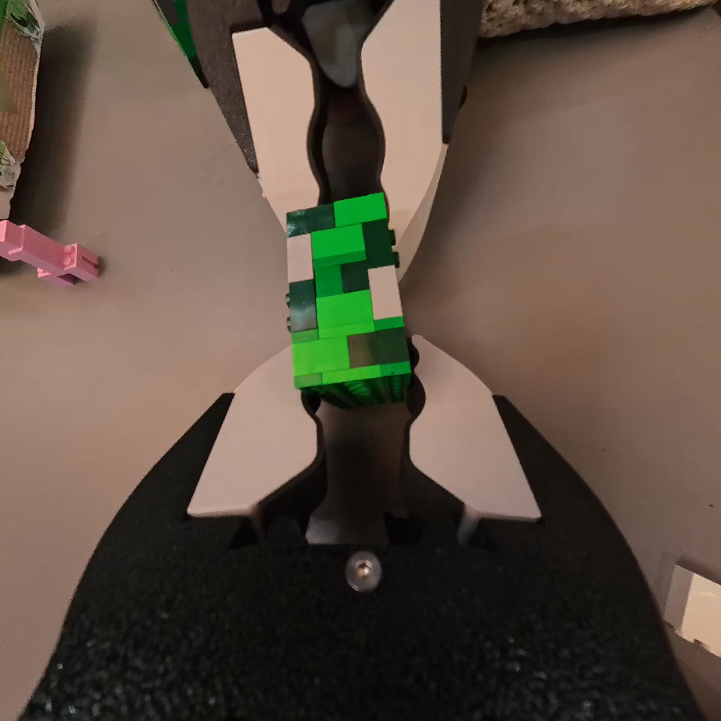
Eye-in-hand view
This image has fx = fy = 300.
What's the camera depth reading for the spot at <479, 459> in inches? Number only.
2.9
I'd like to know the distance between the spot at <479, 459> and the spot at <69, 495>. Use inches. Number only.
7.7
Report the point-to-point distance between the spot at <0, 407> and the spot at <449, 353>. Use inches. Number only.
9.7
